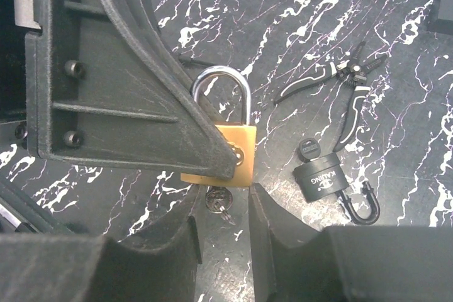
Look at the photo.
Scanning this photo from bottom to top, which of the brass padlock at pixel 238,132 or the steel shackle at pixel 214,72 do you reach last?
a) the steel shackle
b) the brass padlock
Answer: a)
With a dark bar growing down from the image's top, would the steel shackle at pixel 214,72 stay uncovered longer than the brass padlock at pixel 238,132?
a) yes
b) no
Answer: b)
